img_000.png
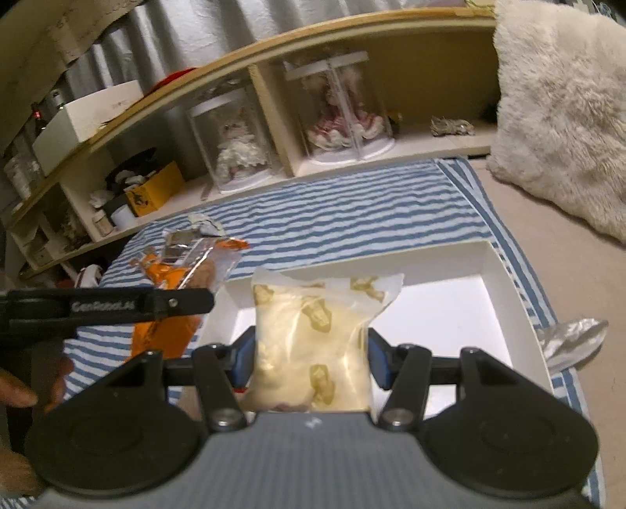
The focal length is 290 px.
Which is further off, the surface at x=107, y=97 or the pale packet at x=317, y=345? the surface at x=107, y=97
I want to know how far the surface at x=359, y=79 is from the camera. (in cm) 48.4 cm
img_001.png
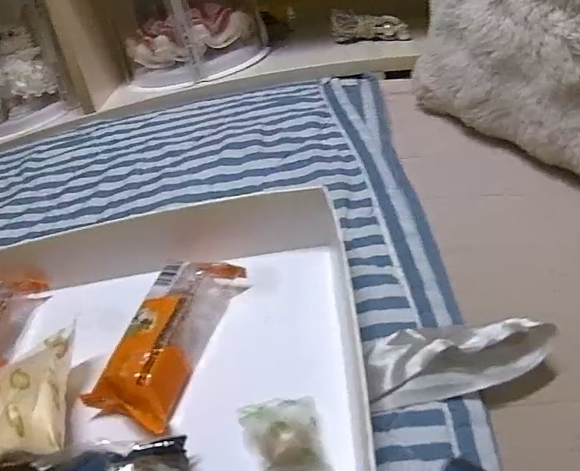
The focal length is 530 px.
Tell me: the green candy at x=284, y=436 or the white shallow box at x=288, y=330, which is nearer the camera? the green candy
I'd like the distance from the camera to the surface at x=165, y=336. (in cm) 30.6 cm
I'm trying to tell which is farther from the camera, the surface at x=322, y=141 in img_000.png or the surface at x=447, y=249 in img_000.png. the surface at x=322, y=141 in img_000.png
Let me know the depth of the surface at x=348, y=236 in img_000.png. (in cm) 41.2 cm
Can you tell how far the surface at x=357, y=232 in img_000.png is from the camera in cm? 41.3 cm
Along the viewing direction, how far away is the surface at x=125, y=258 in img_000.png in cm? 58.4 cm
